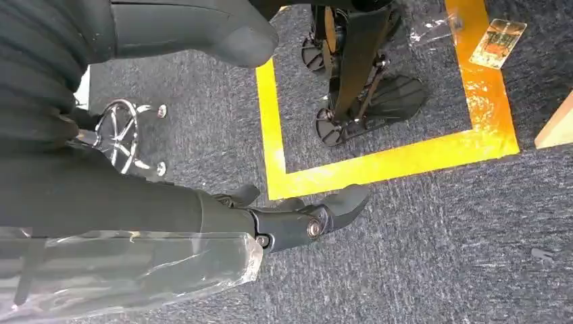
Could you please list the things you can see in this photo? Black robotic parts, orange-yellow tape, grey carpet, a metal stool base, clear plastic, a small colourful card-like item
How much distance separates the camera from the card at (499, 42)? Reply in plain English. Estimated at 51.3 cm.
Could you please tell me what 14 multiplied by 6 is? 14 multiplied by 6 is 84.
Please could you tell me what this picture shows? It shows black robotic parts above a grey carpeted floor marked with orange-yellow tape.
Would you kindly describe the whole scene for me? The photo looks down on a dark grey carpet where orange-yellow tape marks out a corner or box shape. Black robotic parts reach in from the left and the top, and clear plastic covers part of the lower left. A shiny metal base with small feet or wheels stands at the left, and a small colourful card-like item lies near the tape at the upper right.
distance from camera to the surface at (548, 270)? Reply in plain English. 44.1 cm or so.
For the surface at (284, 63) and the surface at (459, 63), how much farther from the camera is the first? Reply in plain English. Something like 22.5 cm.
